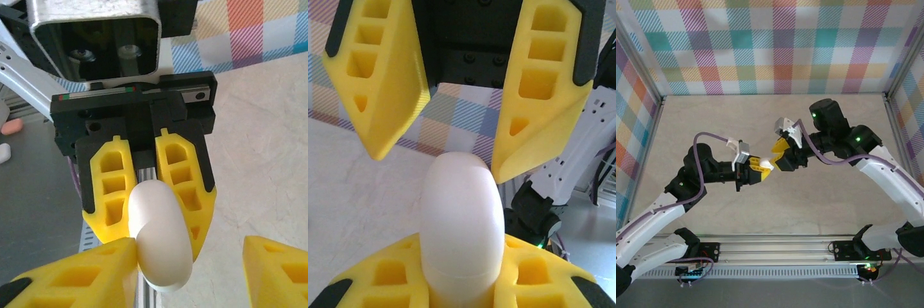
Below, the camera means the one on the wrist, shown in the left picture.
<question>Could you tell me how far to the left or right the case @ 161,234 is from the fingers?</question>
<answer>Left: 0.010 meters</answer>
